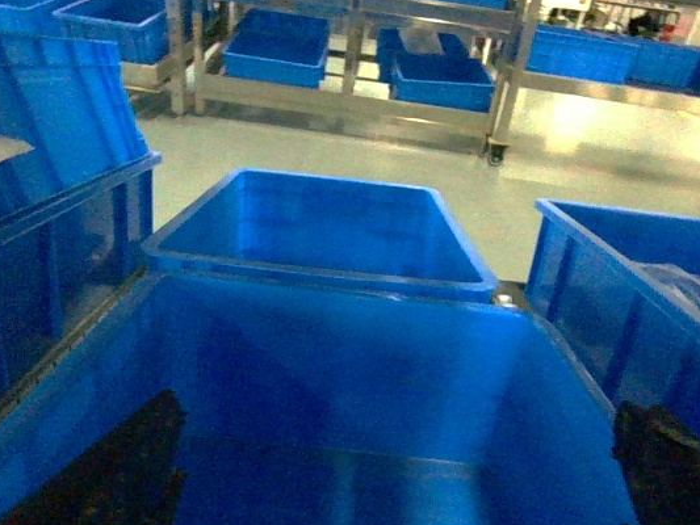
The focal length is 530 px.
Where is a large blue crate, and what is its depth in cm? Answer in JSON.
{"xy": [263, 223], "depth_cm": 85.4}
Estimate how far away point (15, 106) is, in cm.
50.5
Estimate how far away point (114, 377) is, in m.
0.33
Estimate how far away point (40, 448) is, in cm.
25.1
